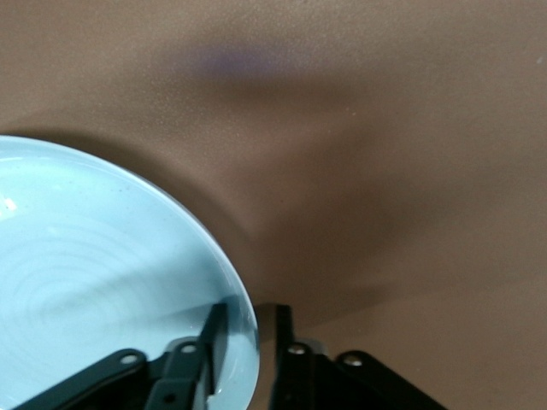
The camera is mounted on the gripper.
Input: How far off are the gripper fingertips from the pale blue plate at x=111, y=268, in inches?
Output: Around 2.8 in to the pale blue plate at x=111, y=268.
